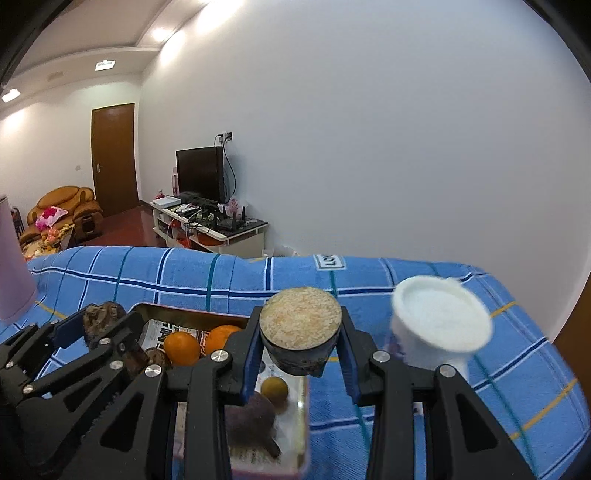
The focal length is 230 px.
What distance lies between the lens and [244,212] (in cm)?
148.6

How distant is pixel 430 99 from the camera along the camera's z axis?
0.700m

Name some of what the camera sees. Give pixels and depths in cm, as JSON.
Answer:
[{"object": "small yellow fruit", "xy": [273, 391], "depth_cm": 17.0}, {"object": "dark halved fruit", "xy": [300, 334], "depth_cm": 8.7}, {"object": "white cup", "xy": [440, 328], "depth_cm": 14.6}, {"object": "dark purple fruit", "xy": [251, 424], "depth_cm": 11.9}]

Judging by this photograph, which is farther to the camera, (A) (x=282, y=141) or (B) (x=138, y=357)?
(A) (x=282, y=141)

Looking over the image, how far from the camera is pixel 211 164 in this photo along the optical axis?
157.2cm

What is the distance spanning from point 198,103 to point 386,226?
201.6 cm

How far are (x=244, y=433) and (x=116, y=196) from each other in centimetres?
463.0

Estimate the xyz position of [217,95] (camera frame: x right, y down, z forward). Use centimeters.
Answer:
(-68.8, -135.8, 148.7)

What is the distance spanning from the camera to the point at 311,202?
1309mm

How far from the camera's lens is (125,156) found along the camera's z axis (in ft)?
9.763

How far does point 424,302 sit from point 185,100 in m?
2.664

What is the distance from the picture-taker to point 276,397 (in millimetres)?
168

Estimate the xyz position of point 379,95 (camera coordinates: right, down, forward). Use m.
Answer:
(0.393, -0.765, 0.840)

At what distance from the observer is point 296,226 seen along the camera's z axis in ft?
4.737

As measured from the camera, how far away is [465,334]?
0.135 meters

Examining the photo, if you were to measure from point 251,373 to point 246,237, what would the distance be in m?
1.467

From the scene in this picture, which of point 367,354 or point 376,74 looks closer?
point 367,354

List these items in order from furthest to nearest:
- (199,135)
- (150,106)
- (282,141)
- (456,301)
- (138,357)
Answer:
(150,106) > (199,135) > (282,141) > (456,301) > (138,357)
